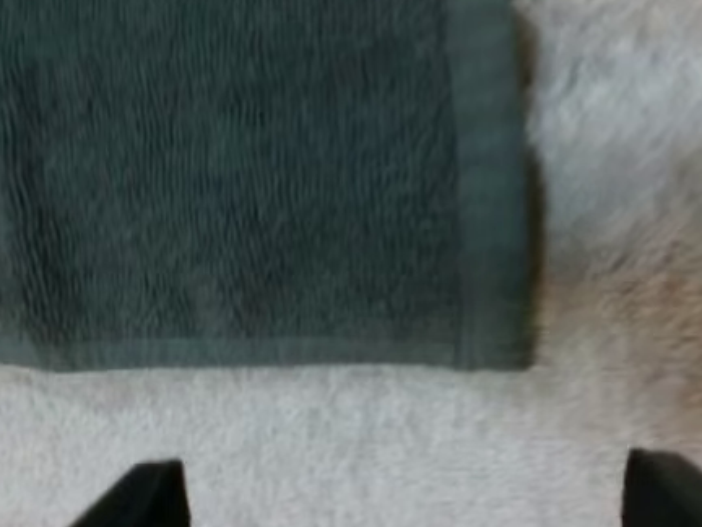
In this image, the depth of the spot at 317,425 is roughly 237mm.
The z-distance from the camera to the spot at 239,189 is 236mm.
The spot at 342,344 has a depth from the camera of 230mm.
The spot at 283,152 and the spot at 281,404 are 62mm apart.
The spot at 88,87 is at a depth of 252mm.
Seen from the camera, the spot at 281,404 lies at a depth of 242mm.
Between the spot at 342,344 and the spot at 317,425, the distance is 22mm.
